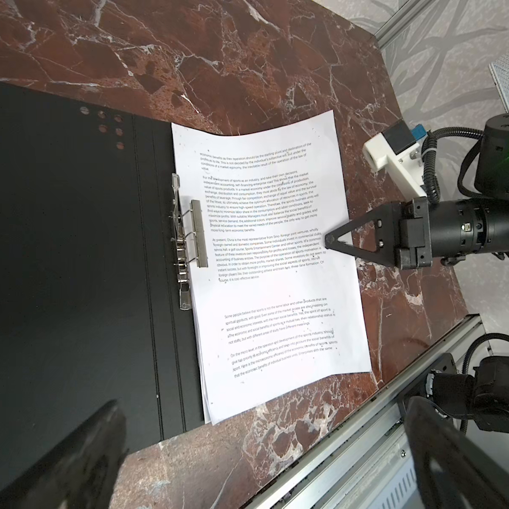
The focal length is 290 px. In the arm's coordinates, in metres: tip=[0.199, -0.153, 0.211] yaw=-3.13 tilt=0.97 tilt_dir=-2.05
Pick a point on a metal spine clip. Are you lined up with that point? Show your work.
Metal spine clip: at (180, 237)
Going straight down, the gripper lands at: (131, 386)
Offset right in the image ≈ 0.027 m
Offset up in the image ≈ 0.135 m
Image right, in the arm's axes = (cos(yaw), sin(yaw)) = (cos(-3.13), sin(-3.13)) = (-1.000, -0.012)
Image up, in the arm's axes = (-sin(yaw), cos(yaw)) = (0.012, -1.000)
Move = offset right · image right + offset up · image up = 0.027 · (-1.000, -0.012) + 0.135 · (0.012, -1.000) = (-0.025, -0.135) m
Target = tip + move = (0.199, -0.153) + (-0.025, -0.135) = (0.174, -0.288) m
Length of the move = √((-0.025)² + (-0.135)²) = 0.137 m
Lined up (within 0.02 m)? 0.137 ≥ 0.02, so no
